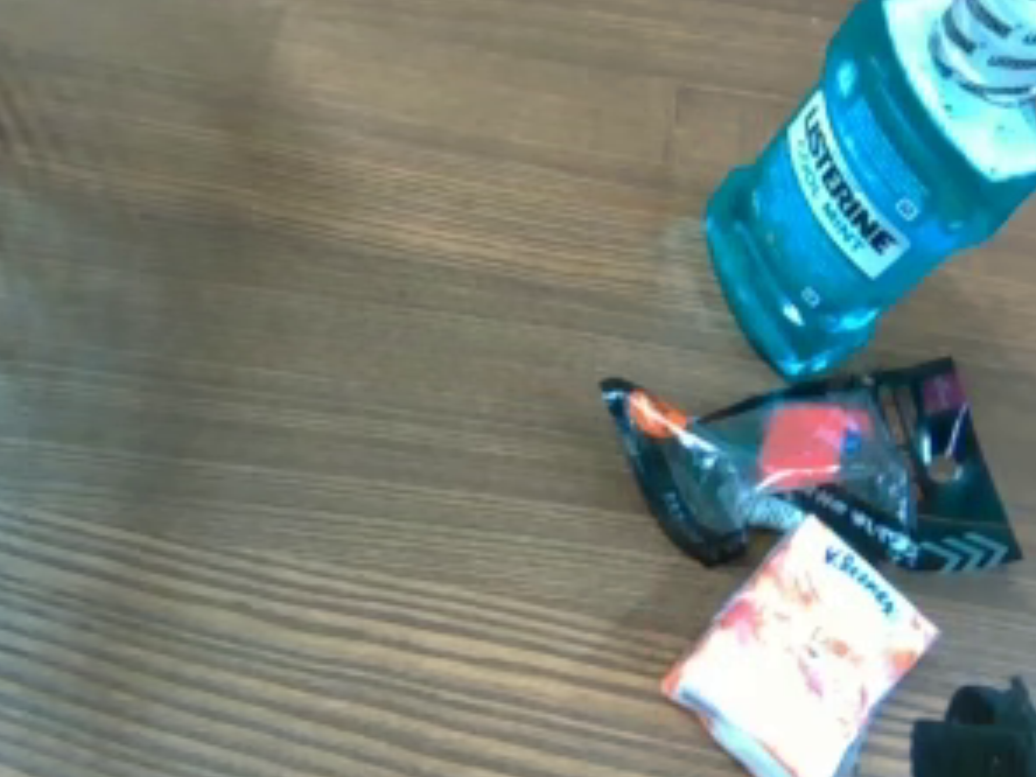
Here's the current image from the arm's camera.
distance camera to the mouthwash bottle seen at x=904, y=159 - 32 cm.
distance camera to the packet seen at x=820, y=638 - 35 cm.
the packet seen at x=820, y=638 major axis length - 7 cm.
